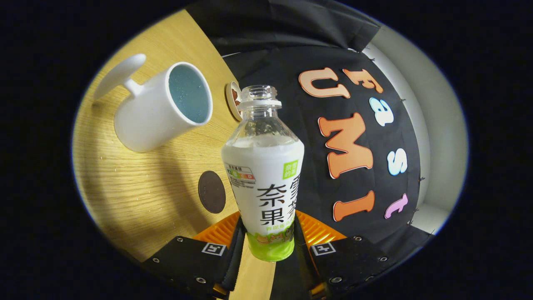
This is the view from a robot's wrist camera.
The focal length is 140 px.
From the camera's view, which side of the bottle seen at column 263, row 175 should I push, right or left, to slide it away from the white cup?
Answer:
Left
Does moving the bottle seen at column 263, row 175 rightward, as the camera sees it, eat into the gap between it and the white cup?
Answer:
No
